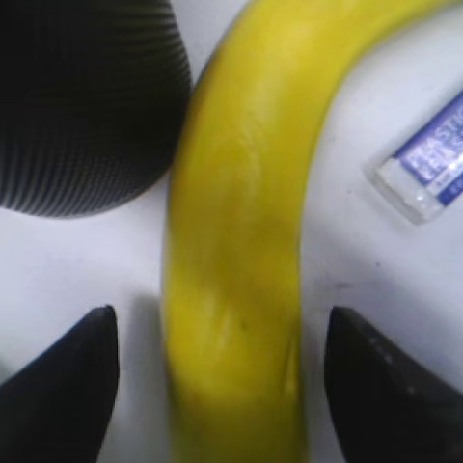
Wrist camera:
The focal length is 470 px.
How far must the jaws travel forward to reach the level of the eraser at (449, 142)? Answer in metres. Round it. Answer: Looks like 0.03 m.
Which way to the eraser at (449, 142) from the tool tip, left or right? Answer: That's right.
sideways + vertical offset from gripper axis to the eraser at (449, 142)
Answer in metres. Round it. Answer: It's 0.06 m right and 0.05 m up.
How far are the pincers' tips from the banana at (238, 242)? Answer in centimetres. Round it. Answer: That's about 3 cm.
